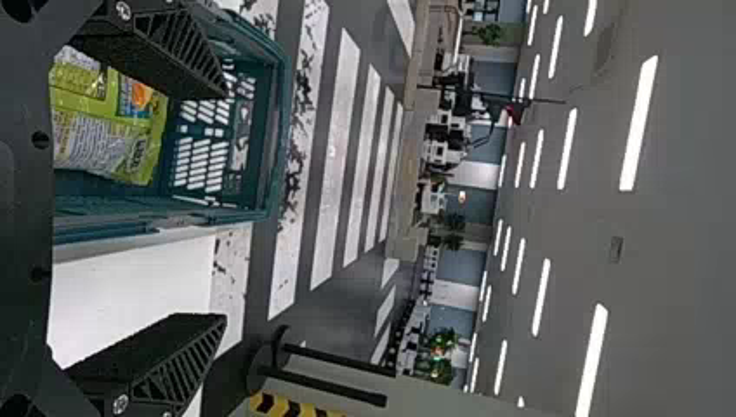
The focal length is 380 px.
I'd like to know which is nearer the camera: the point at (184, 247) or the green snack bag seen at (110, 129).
The green snack bag seen at (110, 129).
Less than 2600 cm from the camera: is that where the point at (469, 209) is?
Yes.
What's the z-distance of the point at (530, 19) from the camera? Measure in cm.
1209.3 cm.
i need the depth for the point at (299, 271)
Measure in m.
2.992 m.
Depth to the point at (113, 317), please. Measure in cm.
45.4 cm.
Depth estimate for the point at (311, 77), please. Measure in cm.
265.3 cm.
